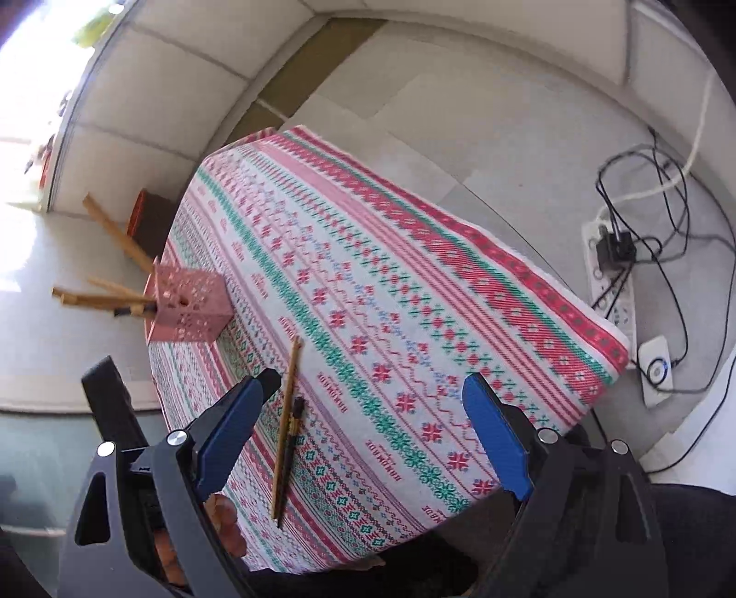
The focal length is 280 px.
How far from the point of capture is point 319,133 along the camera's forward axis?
65.4 centimetres

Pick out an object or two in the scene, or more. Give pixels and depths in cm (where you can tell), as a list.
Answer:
- power strip (612, 272)
- holder (186, 311): 26.8 cm
- tablecloth (414, 298): 19.4 cm
- brown box (150, 216): 77.5 cm
- wooden chopstick (285, 422): 25.5 cm

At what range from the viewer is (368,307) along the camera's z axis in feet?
0.708

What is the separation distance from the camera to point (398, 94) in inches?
20.72

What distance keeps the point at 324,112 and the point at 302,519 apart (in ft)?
2.881

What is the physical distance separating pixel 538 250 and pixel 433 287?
0.964ft

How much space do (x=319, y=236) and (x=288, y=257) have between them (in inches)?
1.69

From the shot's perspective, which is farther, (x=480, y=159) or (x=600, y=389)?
(x=480, y=159)

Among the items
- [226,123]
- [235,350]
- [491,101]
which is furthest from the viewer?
[226,123]

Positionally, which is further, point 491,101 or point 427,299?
point 491,101

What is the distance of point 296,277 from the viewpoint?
0.865ft

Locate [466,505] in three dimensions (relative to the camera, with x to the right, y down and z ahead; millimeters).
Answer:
(75, 146, 158)

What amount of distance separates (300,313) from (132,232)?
3.076 ft

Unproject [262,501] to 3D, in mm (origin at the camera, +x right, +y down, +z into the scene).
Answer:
(-129, 252, 282)

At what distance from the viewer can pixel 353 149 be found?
58.5 cm

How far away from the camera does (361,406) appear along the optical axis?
0.213m

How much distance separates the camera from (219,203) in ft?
1.260

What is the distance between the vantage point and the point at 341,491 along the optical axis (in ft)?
0.710
